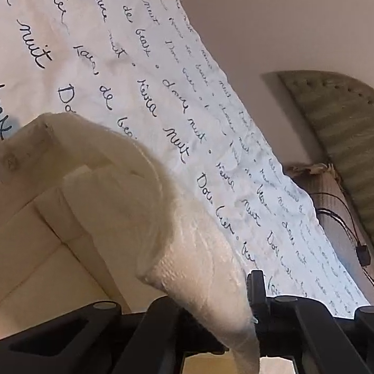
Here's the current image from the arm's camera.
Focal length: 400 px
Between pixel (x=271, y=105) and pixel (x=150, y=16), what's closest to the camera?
pixel (x=150, y=16)
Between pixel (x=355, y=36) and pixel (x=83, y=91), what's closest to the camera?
pixel (x=83, y=91)
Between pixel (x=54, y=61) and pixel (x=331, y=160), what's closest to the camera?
pixel (x=54, y=61)
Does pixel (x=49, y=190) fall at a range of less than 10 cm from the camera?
No
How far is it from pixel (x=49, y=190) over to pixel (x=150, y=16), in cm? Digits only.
36.0
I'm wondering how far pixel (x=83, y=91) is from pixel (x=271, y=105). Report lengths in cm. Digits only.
126.3
